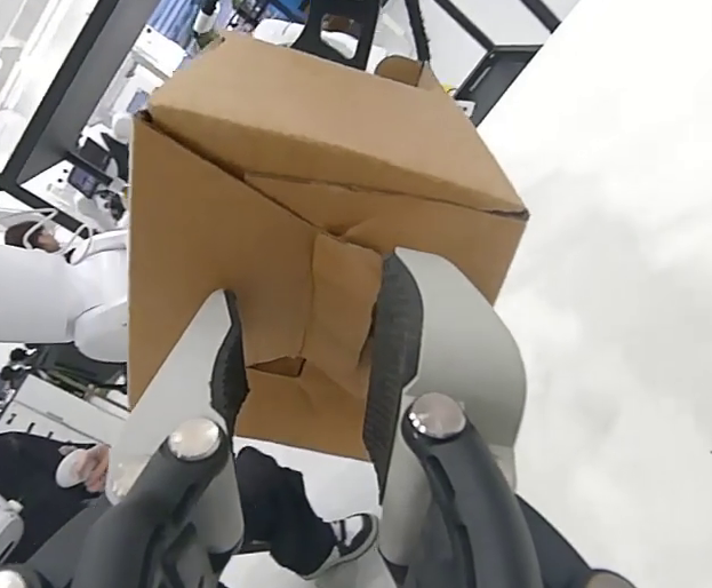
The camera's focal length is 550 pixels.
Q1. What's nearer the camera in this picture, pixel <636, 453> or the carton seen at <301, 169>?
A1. The carton seen at <301, 169>.

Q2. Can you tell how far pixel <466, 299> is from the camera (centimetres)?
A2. Approximately 10.1 centimeters.

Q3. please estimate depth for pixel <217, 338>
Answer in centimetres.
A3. Approximately 10.5 centimeters.

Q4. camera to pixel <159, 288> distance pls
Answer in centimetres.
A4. Approximately 12.1 centimeters.

